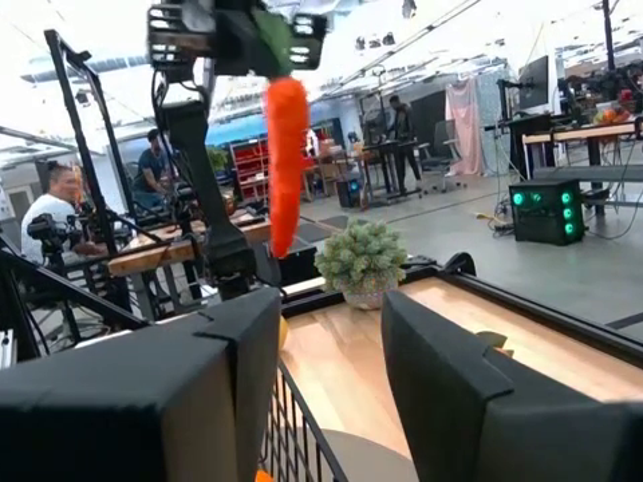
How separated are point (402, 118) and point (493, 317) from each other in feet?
17.789

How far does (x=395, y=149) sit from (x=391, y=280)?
17.283ft

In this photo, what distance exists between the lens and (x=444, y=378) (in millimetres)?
74

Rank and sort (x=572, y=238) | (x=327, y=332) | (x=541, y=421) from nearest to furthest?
1. (x=541, y=421)
2. (x=327, y=332)
3. (x=572, y=238)

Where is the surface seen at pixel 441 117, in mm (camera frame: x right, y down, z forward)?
(1556, -1621, 5682)

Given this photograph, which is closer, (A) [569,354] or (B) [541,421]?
(B) [541,421]

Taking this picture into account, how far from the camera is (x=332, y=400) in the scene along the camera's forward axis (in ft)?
1.601

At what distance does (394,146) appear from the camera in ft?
18.863

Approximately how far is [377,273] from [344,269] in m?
0.053

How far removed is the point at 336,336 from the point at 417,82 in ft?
18.298

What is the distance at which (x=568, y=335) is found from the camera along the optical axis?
52.7 centimetres

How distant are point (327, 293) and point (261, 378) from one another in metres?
0.749

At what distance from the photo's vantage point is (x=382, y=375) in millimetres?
523

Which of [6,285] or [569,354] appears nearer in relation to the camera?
[569,354]

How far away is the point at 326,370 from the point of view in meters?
0.562

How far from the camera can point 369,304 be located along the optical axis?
0.734 meters

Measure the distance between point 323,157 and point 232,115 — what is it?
1368 mm

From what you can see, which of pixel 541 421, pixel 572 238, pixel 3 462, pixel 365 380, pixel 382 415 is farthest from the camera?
pixel 572 238

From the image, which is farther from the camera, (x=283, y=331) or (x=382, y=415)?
(x=283, y=331)

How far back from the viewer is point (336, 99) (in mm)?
5643

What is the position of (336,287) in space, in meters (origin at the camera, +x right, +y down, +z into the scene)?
(0.025, 0.079, 0.739)

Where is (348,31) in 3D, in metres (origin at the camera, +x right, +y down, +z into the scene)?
(0.346, -2.700, 5.488)

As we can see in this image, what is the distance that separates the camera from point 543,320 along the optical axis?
574 millimetres
